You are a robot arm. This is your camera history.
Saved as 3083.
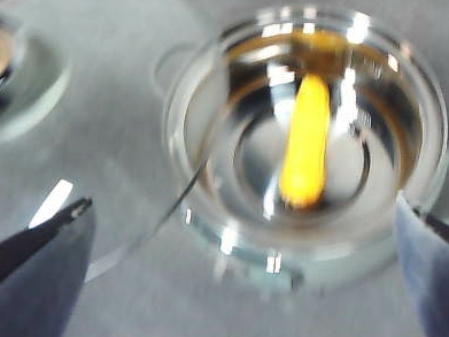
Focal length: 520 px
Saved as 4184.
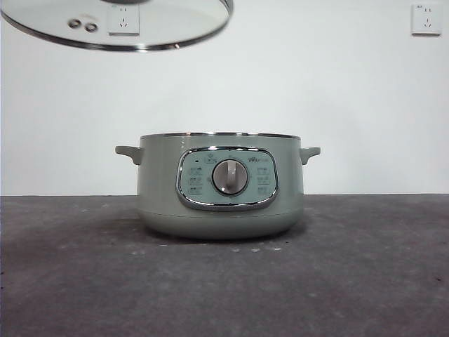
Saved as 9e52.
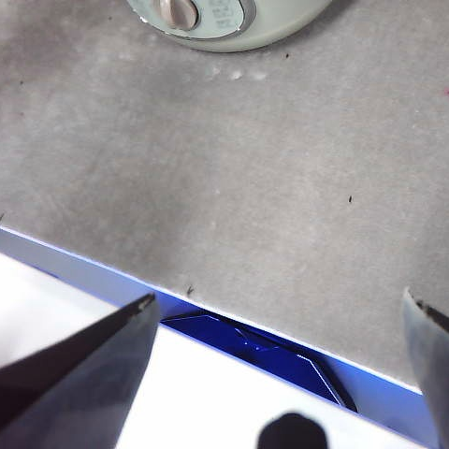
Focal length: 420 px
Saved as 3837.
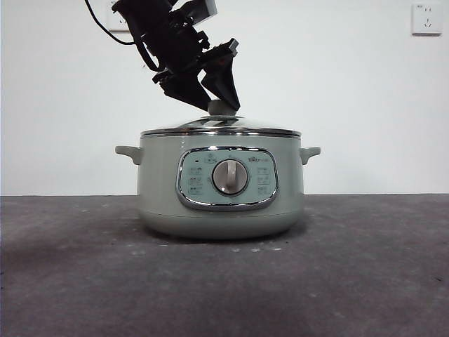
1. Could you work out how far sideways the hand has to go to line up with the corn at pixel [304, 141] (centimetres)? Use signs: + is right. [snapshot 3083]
4.8
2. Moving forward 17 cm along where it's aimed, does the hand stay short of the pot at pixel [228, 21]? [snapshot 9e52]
yes
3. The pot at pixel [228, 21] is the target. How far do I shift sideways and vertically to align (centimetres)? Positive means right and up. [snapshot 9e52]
(-4.8, 10.2)
